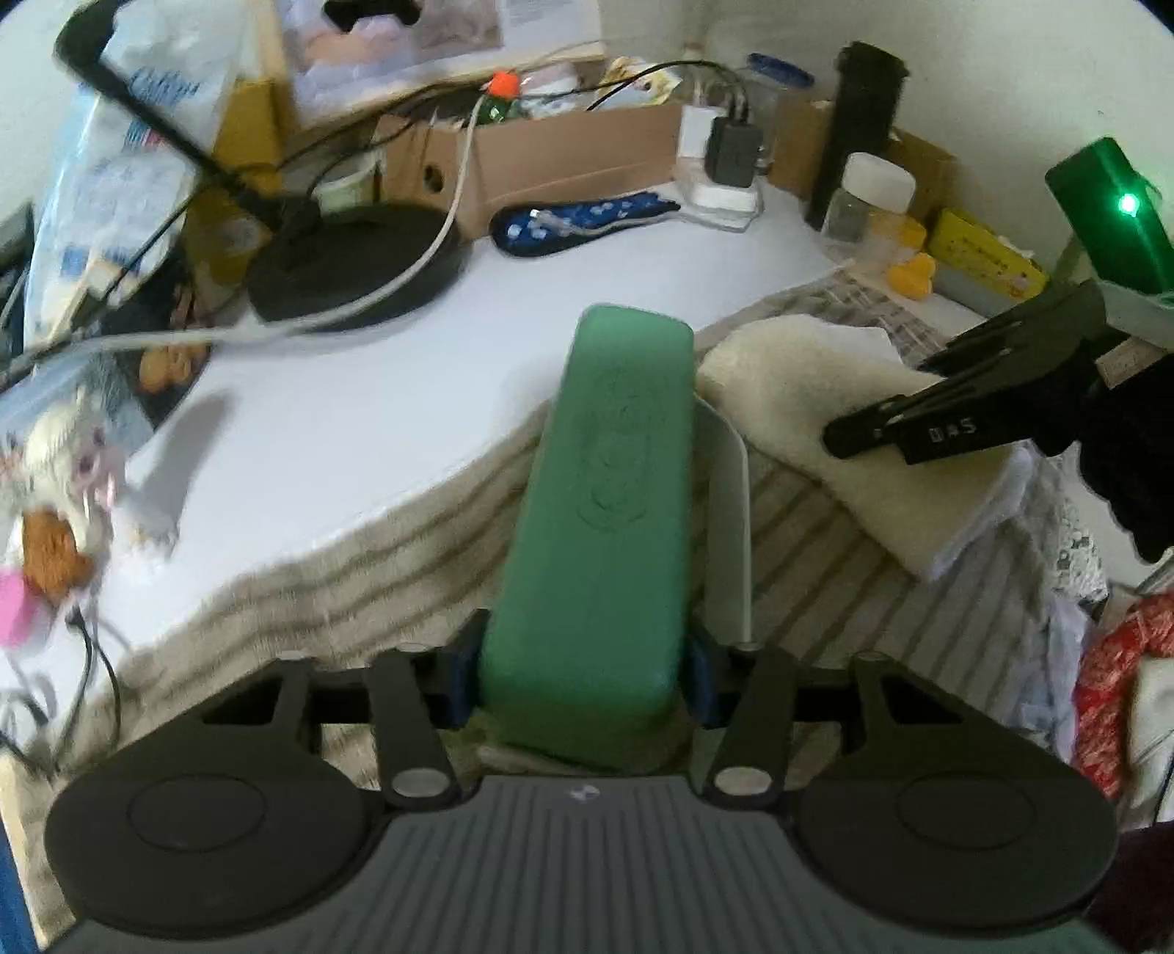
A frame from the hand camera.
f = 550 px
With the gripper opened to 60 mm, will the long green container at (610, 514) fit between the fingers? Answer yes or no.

Yes.

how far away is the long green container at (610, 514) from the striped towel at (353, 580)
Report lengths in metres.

0.125

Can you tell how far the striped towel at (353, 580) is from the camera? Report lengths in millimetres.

209

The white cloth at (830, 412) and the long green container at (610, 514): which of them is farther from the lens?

white cloth

